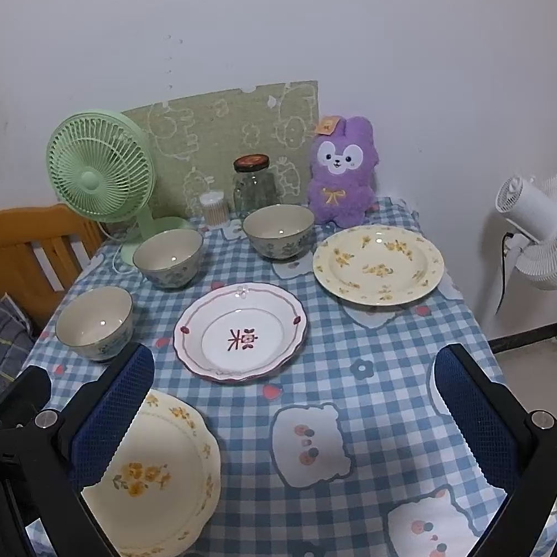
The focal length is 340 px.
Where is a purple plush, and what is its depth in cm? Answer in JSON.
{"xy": [343, 158], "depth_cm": 62.9}
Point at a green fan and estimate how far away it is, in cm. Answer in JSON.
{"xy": [101, 171], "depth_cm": 47.9}
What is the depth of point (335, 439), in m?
0.316
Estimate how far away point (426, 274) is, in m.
0.476
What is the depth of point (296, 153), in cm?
71.4
